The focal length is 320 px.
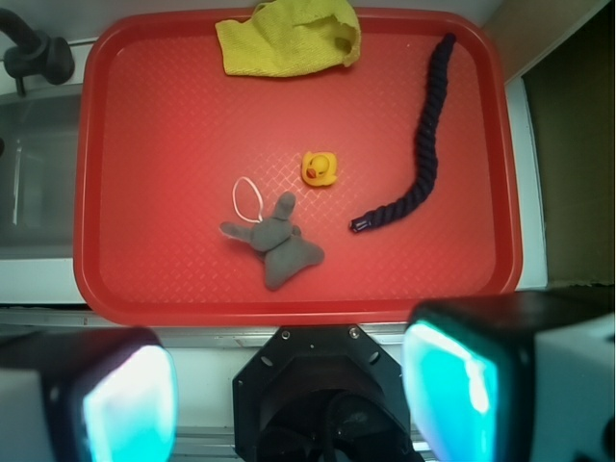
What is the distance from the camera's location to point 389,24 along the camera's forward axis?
0.985ft

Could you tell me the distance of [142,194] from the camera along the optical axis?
29.1 centimetres

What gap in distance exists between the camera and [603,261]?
0.793 feet

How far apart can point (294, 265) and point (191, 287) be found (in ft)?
0.312

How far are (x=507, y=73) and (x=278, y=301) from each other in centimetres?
31.2

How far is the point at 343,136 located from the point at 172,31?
197 mm

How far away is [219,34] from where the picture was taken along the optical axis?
0.296 m

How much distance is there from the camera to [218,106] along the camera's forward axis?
29.9 cm

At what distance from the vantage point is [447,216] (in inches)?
11.58

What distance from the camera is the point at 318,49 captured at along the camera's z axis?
0.952 feet

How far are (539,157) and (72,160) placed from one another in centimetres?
46.8

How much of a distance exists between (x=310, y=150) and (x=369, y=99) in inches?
3.07

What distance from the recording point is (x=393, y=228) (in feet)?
0.960

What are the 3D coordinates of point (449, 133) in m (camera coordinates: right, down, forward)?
(0.153, -0.099, 0.302)

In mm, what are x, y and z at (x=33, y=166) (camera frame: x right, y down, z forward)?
(-264, -70, 303)

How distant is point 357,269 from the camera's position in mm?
288

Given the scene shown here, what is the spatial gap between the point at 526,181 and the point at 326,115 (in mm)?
210

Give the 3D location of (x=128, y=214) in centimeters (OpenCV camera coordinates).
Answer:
(-15.2, -2.0, 28.9)
